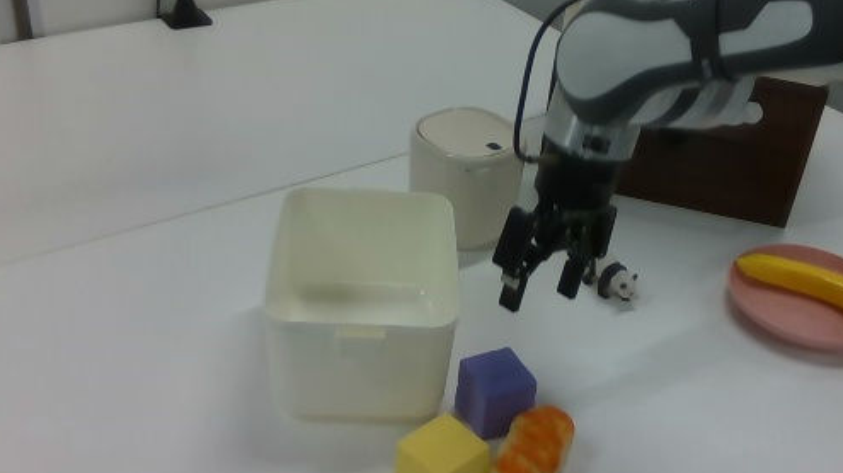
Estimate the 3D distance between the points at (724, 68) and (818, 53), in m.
0.07
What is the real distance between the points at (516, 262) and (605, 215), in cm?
13.0
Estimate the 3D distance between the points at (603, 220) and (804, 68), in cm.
36.1
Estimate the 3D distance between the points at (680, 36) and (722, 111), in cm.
13.6
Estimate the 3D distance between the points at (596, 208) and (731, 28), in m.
0.28
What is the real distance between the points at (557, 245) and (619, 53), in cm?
25.5
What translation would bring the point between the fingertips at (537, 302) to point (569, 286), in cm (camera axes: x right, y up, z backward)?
3.5, 1.4, -2.7
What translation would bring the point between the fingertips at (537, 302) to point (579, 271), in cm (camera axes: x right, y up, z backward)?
4.4, 3.0, -1.6
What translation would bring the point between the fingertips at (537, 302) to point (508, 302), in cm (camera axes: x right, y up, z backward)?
-3.0, 0.4, 4.9
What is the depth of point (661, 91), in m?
0.78
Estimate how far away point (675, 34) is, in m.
0.74
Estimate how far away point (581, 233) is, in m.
0.99
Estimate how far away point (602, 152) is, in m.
0.93
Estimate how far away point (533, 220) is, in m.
0.94
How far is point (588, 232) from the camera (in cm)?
100.0
